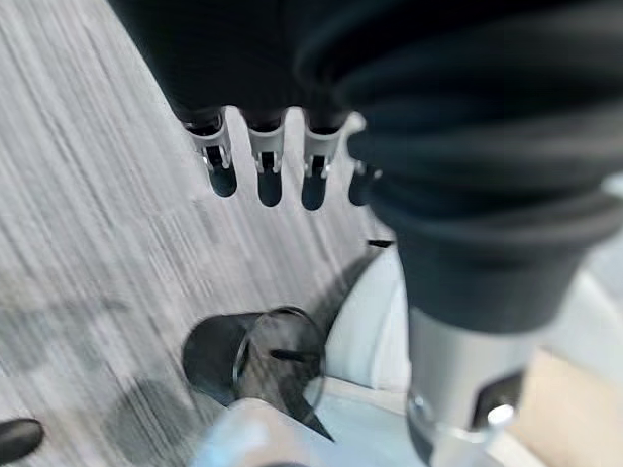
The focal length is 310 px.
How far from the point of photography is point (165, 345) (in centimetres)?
60.8

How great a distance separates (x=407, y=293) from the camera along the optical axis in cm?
6.7

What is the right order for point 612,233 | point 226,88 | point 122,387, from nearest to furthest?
point 612,233
point 226,88
point 122,387

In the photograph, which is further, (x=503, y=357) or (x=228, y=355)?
(x=228, y=355)

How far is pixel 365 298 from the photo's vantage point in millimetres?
824

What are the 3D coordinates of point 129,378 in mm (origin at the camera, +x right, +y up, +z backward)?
(-325, -261, -560)

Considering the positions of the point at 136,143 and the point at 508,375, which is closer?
the point at 508,375

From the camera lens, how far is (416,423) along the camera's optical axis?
0.080 meters

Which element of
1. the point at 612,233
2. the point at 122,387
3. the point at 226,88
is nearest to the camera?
the point at 612,233

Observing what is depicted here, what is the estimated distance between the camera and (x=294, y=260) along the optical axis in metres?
0.864

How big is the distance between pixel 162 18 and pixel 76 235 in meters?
0.609

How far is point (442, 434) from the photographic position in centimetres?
6.7

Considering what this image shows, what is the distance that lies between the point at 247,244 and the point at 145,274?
0.771 feet

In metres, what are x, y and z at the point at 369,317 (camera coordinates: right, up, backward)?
(0.137, -0.200, -0.736)

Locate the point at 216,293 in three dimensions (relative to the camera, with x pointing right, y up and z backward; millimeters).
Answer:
(-210, -133, -695)

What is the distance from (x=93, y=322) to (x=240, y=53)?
618mm

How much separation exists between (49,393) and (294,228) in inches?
23.50

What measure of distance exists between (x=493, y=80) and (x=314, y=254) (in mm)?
880

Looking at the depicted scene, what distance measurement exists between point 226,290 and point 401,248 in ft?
2.271

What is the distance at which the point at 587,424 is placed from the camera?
0.656m

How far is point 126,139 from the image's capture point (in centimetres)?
62.4

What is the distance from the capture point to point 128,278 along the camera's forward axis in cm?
58.5

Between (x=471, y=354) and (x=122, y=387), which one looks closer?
(x=471, y=354)
